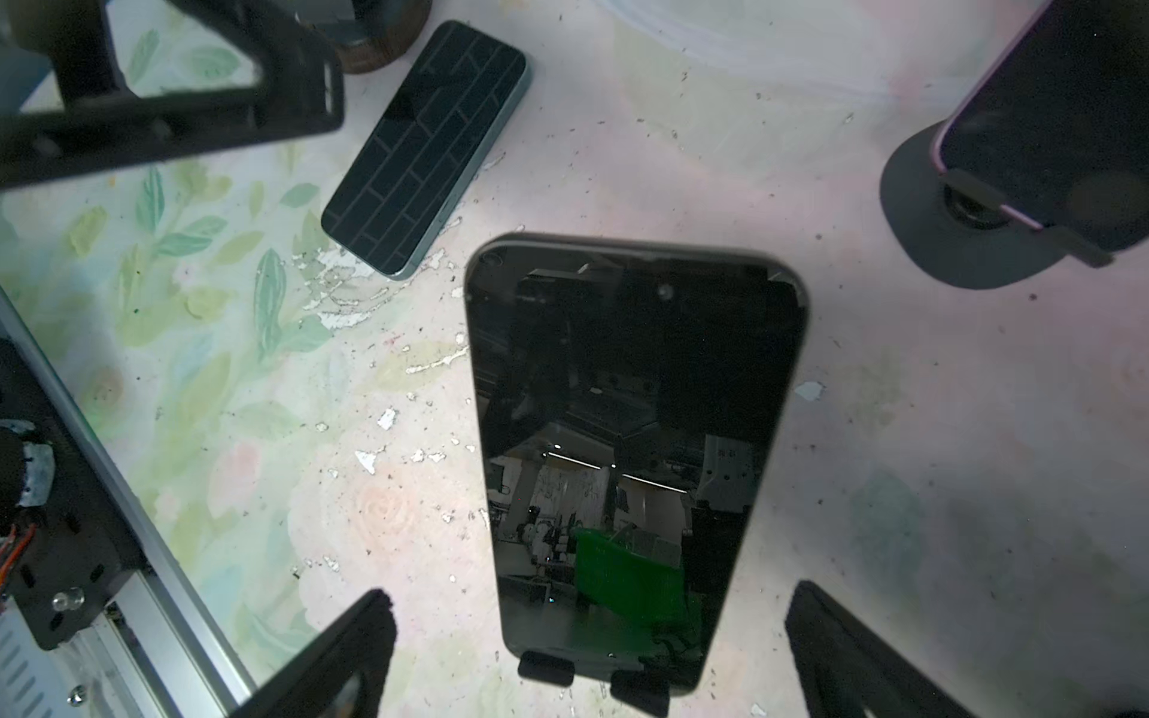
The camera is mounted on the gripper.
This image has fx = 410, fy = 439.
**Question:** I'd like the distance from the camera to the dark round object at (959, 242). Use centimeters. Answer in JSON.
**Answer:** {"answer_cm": 19}

